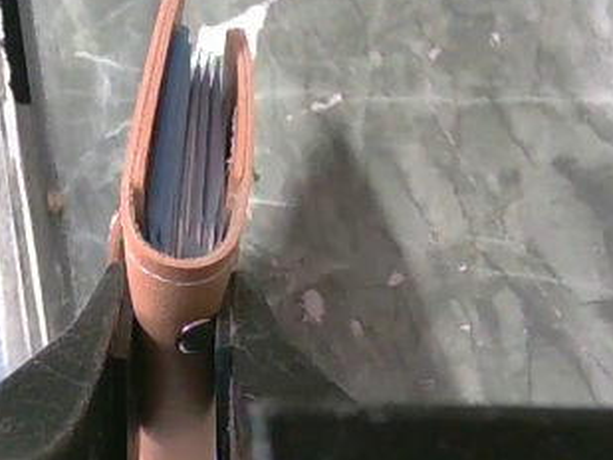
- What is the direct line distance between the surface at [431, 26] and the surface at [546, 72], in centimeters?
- Close to 3.1 centimeters.
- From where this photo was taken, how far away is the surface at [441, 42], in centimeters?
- The depth is 17.3 centimeters.
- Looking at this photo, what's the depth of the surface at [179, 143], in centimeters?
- 12.1 centimeters.
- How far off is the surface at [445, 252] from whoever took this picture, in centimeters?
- It's about 17.5 centimeters away.
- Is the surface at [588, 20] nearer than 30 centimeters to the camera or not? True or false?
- True.
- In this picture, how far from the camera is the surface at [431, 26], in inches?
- Maybe 6.9 inches.
